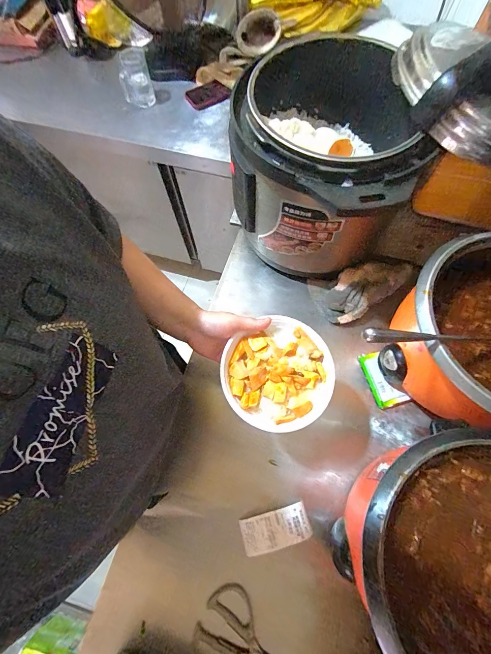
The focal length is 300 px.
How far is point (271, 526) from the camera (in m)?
0.513
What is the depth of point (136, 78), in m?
0.848
